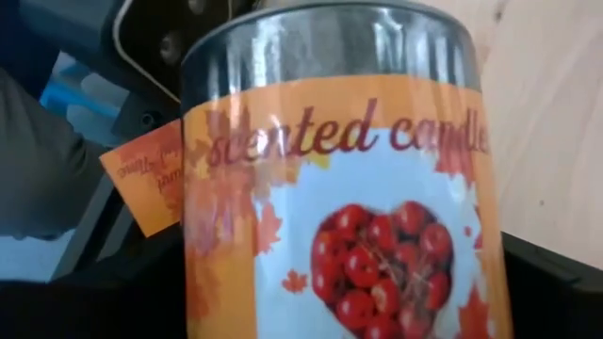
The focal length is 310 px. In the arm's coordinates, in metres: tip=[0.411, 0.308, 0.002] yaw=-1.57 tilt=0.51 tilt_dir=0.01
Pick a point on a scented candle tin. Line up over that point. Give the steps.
Scented candle tin: pixel (339, 179)
Where the gripper would land: (329, 219)
Error right in the picture ≈ -0.003 m
Error up in the picture ≈ 0.008 m
Picture right, in the arm's axes = (cos(yaw), sin(yaw)) = (cos(-1.57), sin(-1.57)) = (0.001, -1.000)
Picture up, in the arm's axes = (-sin(yaw), cos(yaw)) = (1.000, 0.001)
Move = error right × picture right + error up × picture up = -0.003 × (0.001, -1.000) + 0.008 × (1.000, 0.001) = (0.008, 0.003) m
Goal = tip + move = (0.411, 0.308) + (0.008, 0.003) = (0.419, 0.311) m
Length of the move = √(0.008² + 0.003²) = 0.009 m
Lined up already (within 0.02 m)? 0.009 < 0.02, so yes
